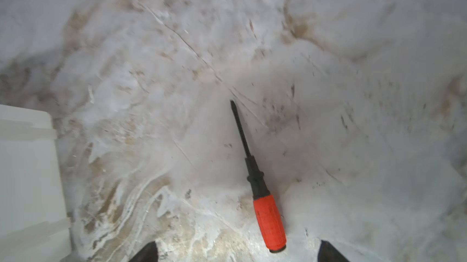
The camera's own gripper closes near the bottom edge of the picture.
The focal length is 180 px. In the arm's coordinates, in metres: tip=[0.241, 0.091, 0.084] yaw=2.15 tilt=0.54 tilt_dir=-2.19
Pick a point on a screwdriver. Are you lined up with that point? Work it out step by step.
Screwdriver: pixel (255, 176)
Going straight down, the gripper lands at: (253, 209)
Gap right in the image: about 0.003 m
Gap up in the image: about 0.029 m
Image right, in the arm's axes = (cos(yaw), sin(yaw)) = (cos(2.15), sin(2.15)) = (-0.547, 0.837)
Image up, in the arm's axes = (-sin(yaw), cos(yaw)) = (-0.837, -0.547)
Move = gap right * image right + gap up * image up = 0.003 * (-0.547, 0.837) + 0.029 * (-0.837, -0.547) = (-0.026, -0.013) m
New position = tip + move = (0.241, 0.091) + (-0.026, -0.013) = (0.215, 0.078) m
Distance to move = sqrt((-0.026)^2 + (-0.013)^2) = 0.029 m
Lined up (within 0.02 m)? 0.029 >= 0.02, so no
